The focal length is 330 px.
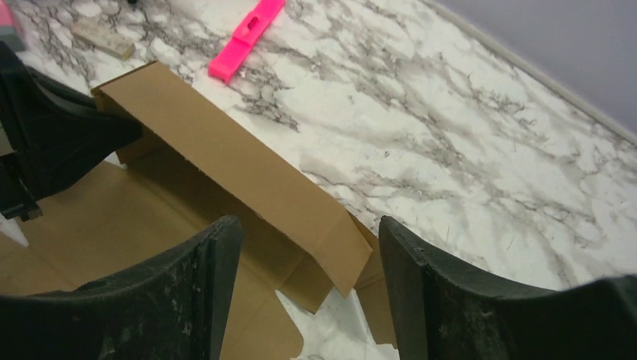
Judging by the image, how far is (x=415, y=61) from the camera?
448 millimetres

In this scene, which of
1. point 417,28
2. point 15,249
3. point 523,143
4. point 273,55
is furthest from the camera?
point 417,28

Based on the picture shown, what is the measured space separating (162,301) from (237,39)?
0.35 m

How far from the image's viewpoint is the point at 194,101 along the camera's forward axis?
0.23 metres

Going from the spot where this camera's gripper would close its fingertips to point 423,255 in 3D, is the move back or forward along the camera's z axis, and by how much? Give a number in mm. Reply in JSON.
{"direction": "back", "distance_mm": 54}

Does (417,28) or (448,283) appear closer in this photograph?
(448,283)

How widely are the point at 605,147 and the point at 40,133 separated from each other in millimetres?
670

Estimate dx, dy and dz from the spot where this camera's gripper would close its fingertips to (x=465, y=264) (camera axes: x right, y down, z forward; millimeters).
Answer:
(45, 4, -60)

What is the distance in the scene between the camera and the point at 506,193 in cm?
40.1

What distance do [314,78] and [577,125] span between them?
416 mm

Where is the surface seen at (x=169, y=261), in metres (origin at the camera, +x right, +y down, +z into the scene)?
(-0.042, 0.022, 0.091)

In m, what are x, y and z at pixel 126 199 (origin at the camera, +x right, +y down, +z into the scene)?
(-0.166, 0.015, 0.277)

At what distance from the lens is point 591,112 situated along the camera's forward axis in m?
0.52

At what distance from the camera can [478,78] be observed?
0.47 m

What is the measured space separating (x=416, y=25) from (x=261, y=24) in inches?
9.30

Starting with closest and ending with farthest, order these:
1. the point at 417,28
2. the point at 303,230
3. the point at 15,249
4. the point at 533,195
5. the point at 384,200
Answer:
the point at 303,230 → the point at 15,249 → the point at 384,200 → the point at 533,195 → the point at 417,28

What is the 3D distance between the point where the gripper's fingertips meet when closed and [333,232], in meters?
0.08

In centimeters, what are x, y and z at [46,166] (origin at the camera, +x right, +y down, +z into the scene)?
(-16.7, -0.9, 19.6)

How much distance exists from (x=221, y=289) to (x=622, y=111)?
0.68 m

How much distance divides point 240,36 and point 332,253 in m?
0.28

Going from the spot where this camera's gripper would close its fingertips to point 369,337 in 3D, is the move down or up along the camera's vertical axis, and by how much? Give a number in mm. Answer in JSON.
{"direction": "down", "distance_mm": 120}

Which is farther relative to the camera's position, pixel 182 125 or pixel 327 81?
pixel 327 81

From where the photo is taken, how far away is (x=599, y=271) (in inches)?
15.46

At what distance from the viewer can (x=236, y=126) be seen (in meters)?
0.23

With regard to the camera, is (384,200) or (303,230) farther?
(384,200)

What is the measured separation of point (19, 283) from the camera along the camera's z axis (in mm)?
236

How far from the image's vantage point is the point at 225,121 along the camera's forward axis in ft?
0.76
